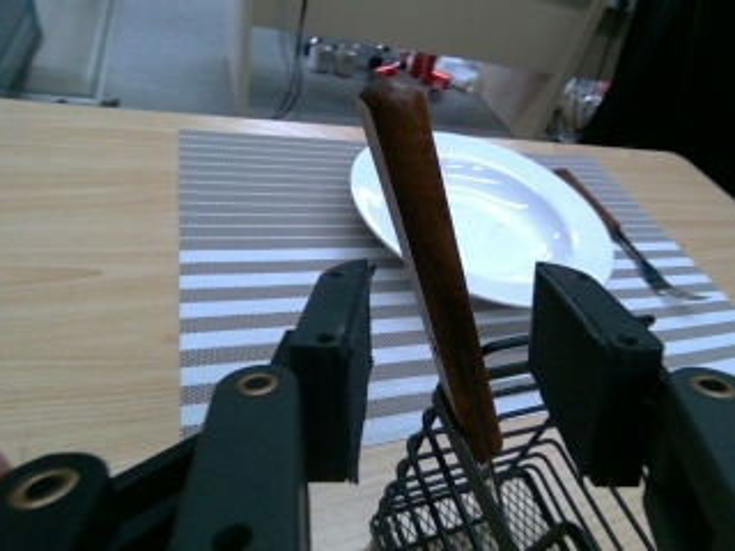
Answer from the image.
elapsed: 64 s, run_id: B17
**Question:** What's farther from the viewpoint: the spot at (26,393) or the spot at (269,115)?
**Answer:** The spot at (269,115)

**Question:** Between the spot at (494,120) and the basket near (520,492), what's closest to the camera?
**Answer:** The basket near (520,492)

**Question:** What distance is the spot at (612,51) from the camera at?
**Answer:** Approximately 183.2 cm

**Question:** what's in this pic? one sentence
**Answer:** A black gripper is open around a wooden-handled utensil standing in a black wire basket, with a white plate and a fork on a striped placemat behind it.

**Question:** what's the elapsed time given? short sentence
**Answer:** The elapsed time is 64 s.

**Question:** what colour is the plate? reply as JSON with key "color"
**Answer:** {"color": "white"}

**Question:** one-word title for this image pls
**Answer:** Tableware

